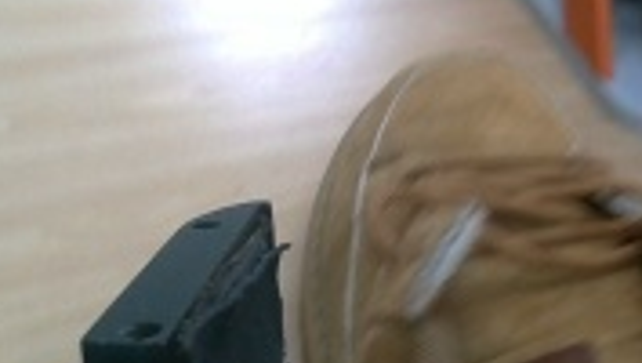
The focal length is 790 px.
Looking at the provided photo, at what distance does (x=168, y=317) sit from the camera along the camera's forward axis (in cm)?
8.0

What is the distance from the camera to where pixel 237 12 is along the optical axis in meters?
0.414

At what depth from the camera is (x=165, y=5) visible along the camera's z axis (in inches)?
16.35

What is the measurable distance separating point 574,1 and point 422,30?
3.06 inches

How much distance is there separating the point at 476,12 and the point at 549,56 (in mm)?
47

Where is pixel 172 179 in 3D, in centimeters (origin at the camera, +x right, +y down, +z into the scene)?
(-5.9, 0.0, 34.0)

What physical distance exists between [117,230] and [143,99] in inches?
2.88

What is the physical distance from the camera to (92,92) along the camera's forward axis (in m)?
0.373

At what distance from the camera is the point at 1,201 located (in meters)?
0.331

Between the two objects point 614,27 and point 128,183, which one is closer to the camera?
point 128,183

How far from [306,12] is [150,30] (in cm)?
7.6

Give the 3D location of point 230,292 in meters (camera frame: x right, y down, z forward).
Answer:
(-0.010, 0.013, 0.090)

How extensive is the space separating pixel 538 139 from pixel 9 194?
208mm

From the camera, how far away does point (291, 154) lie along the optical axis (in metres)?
0.350

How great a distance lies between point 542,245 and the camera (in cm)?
20.5

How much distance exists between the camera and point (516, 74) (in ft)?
0.942

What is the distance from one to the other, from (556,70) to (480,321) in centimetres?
23.0

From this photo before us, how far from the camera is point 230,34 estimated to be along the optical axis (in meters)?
0.403

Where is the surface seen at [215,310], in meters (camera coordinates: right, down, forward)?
(-0.011, 0.014, 0.085)
